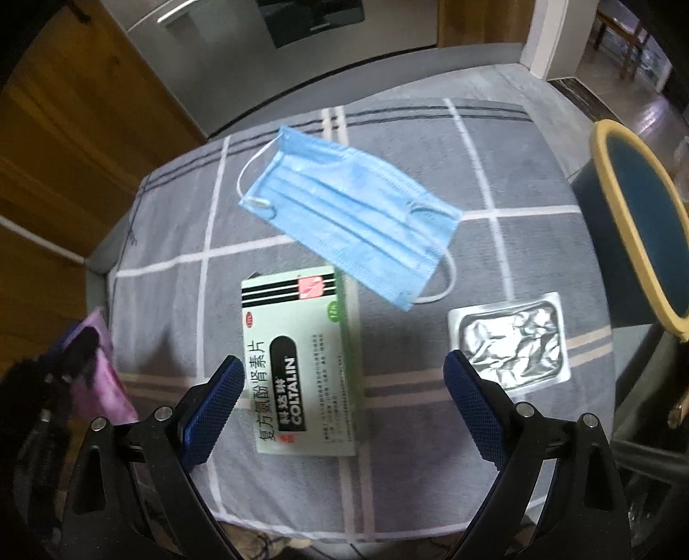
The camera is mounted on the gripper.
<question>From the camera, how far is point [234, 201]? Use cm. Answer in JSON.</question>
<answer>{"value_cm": 22.5}</answer>
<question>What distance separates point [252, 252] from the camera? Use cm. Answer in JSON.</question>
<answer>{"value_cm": 20.9}</answer>
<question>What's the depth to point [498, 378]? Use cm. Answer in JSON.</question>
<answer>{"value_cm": 15.1}</answer>
